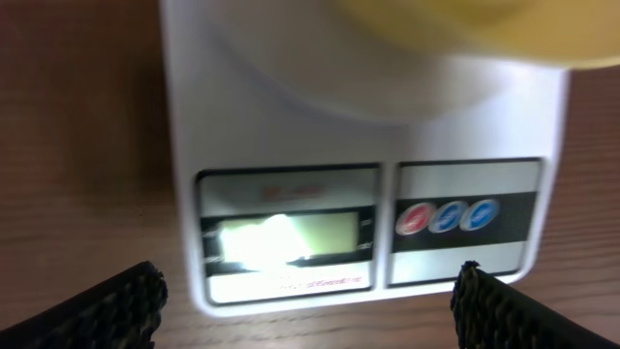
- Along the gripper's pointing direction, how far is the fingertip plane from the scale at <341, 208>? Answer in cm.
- 3.1 centimetres.
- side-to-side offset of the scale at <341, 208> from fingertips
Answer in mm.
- 11 millimetres to the right.
